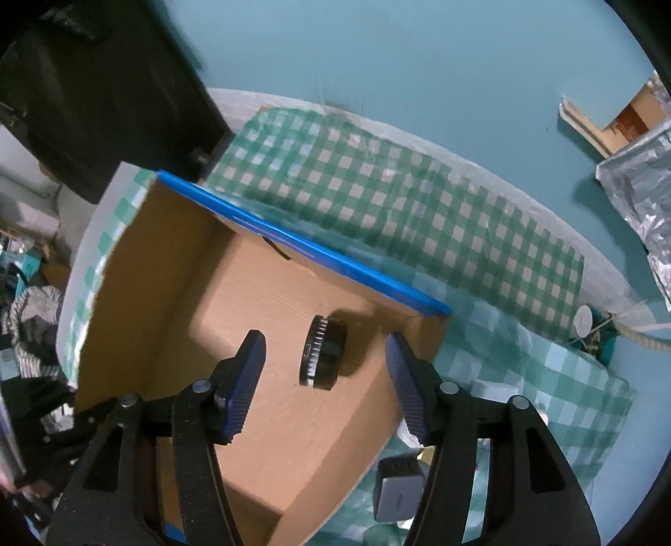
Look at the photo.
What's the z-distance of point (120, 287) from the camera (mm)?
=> 167
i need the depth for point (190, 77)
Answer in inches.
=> 24
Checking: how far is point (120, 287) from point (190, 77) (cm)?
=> 87
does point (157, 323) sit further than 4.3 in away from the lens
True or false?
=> true
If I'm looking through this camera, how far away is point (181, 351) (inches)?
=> 10
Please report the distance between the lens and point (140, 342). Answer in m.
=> 0.21
